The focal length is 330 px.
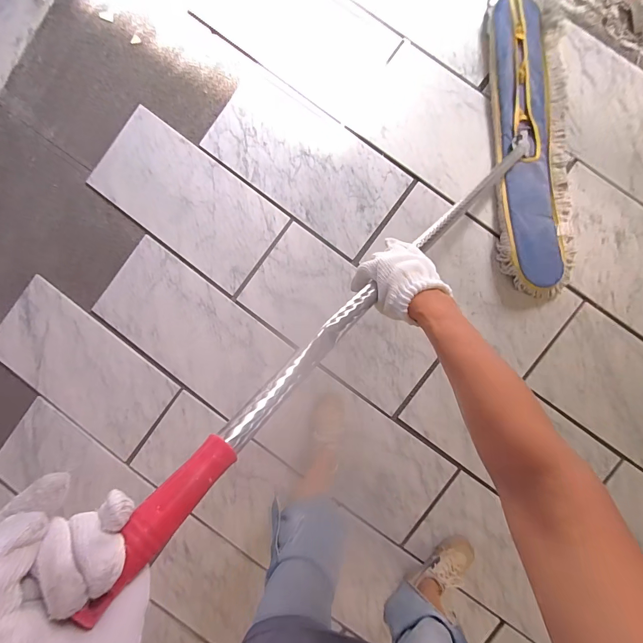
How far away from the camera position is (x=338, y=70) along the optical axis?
1.05 metres

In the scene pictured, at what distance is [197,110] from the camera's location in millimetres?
1070

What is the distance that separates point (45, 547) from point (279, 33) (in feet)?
4.45

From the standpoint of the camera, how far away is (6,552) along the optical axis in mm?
179

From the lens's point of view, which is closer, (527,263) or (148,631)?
(527,263)

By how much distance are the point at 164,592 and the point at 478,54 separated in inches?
77.34

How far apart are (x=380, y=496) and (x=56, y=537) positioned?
0.99m

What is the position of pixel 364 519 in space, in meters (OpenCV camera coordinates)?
(0.134, 0.625, 1.049)

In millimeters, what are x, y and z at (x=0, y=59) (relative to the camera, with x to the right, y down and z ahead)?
(-1113, -906, 1154)

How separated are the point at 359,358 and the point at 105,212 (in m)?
0.95

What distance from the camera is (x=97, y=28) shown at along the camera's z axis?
1.07 metres

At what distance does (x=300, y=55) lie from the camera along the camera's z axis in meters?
1.06

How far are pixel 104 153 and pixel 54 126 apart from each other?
0.20m

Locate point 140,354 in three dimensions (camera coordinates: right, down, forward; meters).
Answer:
(-0.588, 0.107, 1.079)

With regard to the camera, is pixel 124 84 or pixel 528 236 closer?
pixel 528 236

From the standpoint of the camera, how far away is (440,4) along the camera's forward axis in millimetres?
1018

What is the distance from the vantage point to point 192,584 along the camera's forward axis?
108.3cm

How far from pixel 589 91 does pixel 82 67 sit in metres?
1.59

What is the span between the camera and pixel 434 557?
95.9 cm

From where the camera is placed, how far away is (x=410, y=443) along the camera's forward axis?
3.307ft
